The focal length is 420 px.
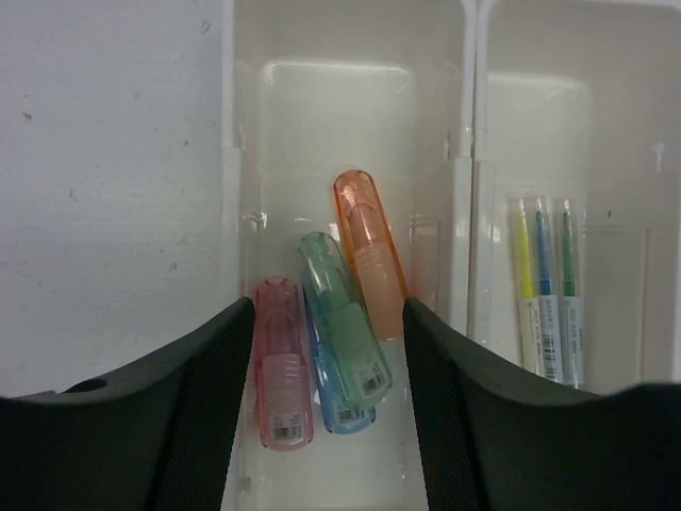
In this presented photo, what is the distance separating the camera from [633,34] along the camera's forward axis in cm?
18.2

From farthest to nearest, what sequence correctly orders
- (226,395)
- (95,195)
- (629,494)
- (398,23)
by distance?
(95,195) > (398,23) > (226,395) > (629,494)

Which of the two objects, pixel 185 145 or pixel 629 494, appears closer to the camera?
pixel 629 494

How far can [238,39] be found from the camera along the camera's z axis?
0.526 ft

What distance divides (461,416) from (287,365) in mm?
135

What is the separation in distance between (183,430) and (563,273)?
0.207 meters

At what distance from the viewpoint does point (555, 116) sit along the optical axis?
0.221m

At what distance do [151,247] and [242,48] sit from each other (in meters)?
0.106

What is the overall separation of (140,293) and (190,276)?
0.026 metres

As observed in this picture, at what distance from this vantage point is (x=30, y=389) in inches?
8.06

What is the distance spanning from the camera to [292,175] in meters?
0.209

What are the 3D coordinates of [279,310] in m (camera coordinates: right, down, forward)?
(-0.033, 0.025, 0.201)

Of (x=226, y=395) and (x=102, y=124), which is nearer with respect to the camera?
(x=226, y=395)

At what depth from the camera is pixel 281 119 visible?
207 mm

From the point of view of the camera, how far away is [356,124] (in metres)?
0.212

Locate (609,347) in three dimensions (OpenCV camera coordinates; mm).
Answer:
(132, 45, 207)

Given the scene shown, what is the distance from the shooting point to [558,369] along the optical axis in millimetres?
223

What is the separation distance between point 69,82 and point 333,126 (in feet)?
0.429

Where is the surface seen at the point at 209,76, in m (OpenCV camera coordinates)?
(-0.070, -0.092, 0.207)

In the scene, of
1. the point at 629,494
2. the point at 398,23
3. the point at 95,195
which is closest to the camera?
the point at 629,494

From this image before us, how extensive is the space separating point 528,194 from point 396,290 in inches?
3.52

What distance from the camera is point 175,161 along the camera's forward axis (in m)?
0.207

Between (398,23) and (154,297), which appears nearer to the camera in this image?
(398,23)
